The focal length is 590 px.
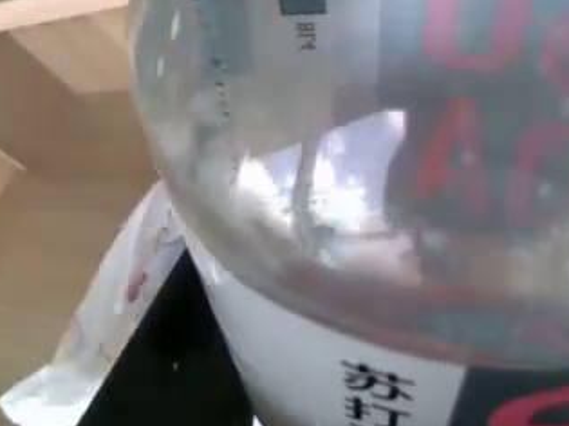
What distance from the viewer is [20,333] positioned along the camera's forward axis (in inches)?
25.65

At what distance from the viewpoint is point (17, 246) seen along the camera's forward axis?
74.2 cm

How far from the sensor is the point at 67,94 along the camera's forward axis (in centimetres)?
88.3

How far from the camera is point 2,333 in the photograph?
0.67 m

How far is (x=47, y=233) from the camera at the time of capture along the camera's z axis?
2.386 feet

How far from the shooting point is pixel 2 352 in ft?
2.12

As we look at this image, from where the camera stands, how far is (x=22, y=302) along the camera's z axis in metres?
0.68
